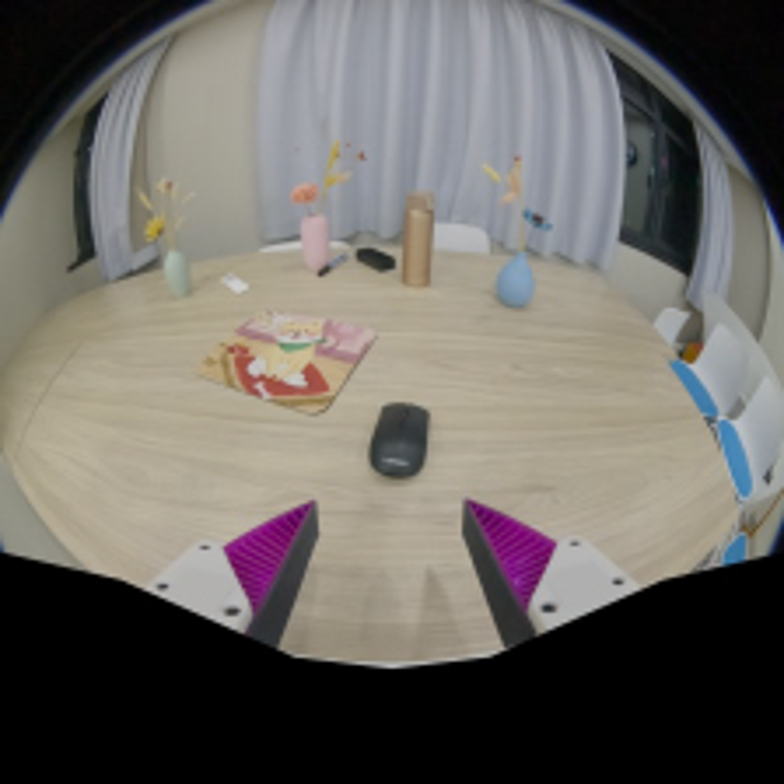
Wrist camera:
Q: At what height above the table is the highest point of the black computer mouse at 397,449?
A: 0.034m.
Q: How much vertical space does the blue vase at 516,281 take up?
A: 0.109m.
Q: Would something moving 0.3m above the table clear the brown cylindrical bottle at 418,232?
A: Yes.
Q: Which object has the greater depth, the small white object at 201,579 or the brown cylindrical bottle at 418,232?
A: The brown cylindrical bottle.
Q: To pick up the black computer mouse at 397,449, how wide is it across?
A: 0.051m.
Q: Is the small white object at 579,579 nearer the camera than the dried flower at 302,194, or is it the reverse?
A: The small white object.
